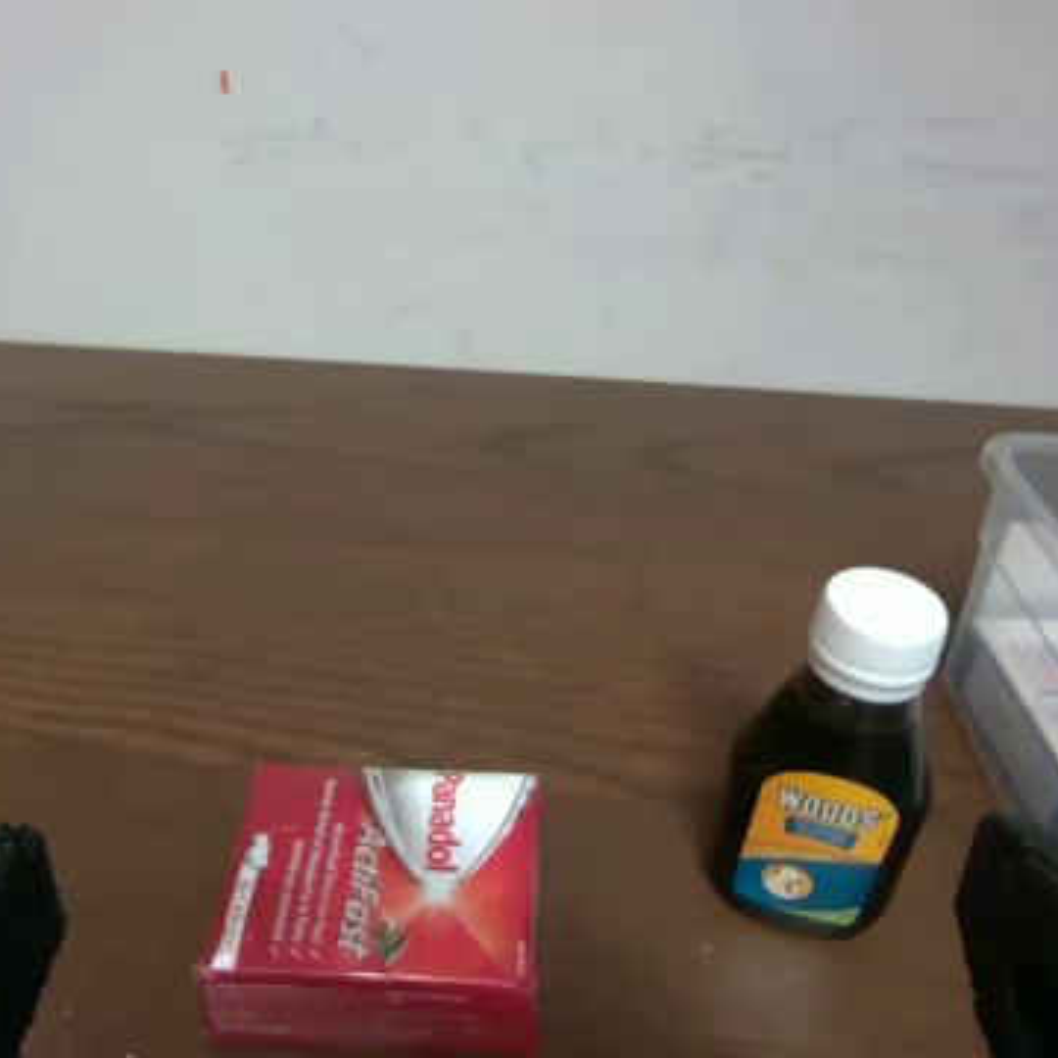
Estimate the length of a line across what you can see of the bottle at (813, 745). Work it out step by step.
Physical span ≈ 4.7 cm
Edges: (745, 731), (926, 769)
Apparent span = √((926 - 745)² + (769 - 731)²) = 185 px
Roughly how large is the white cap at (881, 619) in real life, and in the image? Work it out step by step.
Physical span ≈ 3.4 cm
Edges: (855, 698), (897, 573)
Apparent span = √((897 - 855)² + (698 - 573)²) = 132 px
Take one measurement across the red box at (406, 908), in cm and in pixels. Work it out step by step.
Physical span ≈ 8.0 cm
Edges: (229, 904), (534, 911)
Apparent span = √((534 - 229)² + (911 - 904)²) = 305 px
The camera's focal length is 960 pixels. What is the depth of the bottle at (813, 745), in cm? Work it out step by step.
Distance from the camera = focal length × physical span / apparent span = 960 × 4.7 / 185 = 24.4 cm
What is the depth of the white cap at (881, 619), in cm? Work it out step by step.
Distance from the camera = focal length × physical span / apparent span = 960 × 3.4 / 132 = 24.7 cm
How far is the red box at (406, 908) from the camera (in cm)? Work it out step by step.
Distance from the camera = focal length × physical span / apparent span = 960 × 8.0 / 305 = 25.2 cm
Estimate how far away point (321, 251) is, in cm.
59.2
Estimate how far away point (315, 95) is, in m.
0.545
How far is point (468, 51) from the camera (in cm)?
52.6
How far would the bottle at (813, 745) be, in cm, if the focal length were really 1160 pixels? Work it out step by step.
Distance from the camera = focal length × physical span / apparent span = 1160 × 4.7 / 185 = 29.5 cm
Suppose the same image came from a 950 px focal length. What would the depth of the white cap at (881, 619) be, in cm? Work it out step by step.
Distance from the camera = focal length × physical span / apparent span = 950 × 3.4 / 132 = 24.5 cm
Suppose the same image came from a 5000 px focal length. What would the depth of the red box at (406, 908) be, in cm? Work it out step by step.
Distance from the camera = focal length × physical span / apparent span = 5000 × 8.0 / 305 = 131.1 cm
